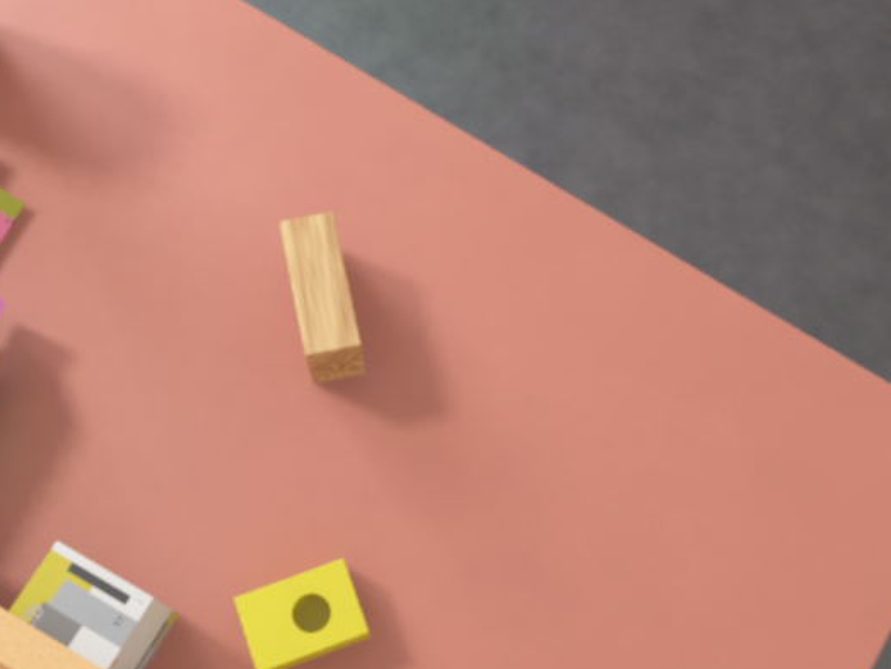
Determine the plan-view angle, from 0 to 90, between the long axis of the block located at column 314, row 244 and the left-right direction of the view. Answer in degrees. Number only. 77
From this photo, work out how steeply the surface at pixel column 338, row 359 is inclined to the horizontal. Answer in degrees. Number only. 90
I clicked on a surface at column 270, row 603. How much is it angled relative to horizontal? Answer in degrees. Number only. 0
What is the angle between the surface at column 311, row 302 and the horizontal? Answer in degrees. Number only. 0
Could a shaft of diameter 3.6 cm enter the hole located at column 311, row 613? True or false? false
